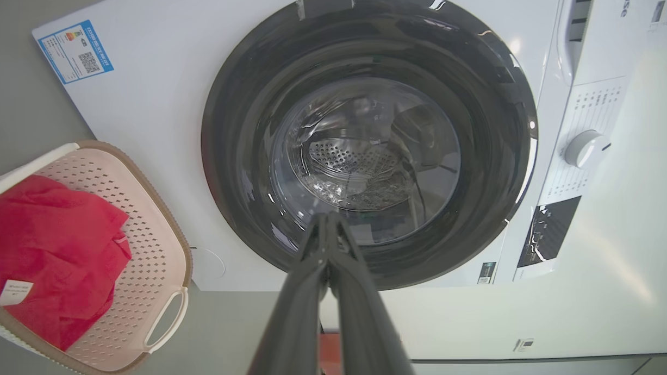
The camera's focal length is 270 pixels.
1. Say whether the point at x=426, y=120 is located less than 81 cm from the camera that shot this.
yes
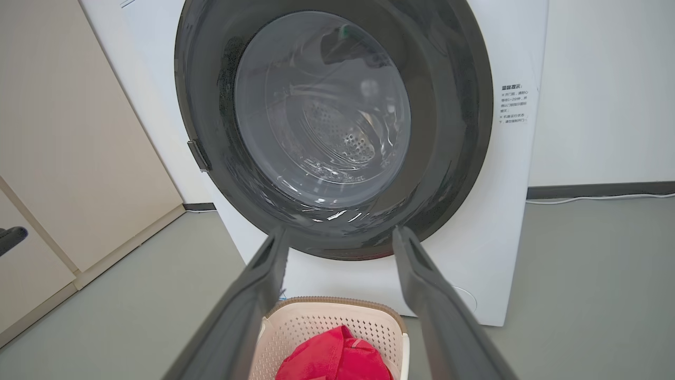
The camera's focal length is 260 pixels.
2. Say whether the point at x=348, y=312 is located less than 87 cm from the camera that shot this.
yes
